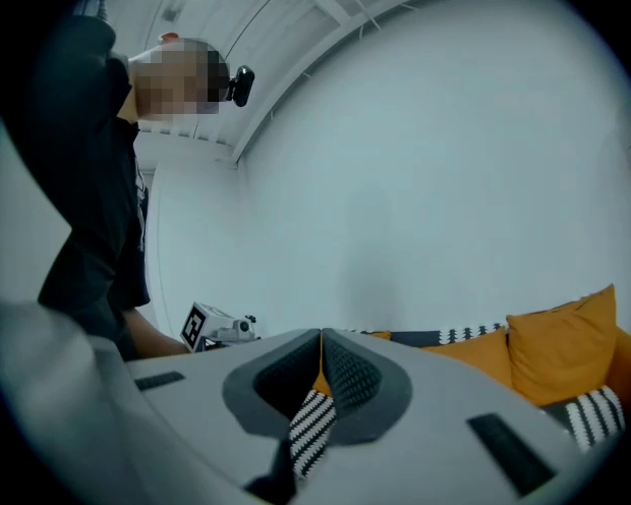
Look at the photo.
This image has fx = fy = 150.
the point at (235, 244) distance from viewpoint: 1.63 metres.
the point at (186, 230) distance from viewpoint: 1.29 metres.
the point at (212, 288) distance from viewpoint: 1.35 metres.
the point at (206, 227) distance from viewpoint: 1.43 metres.
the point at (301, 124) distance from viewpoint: 1.06 metres.
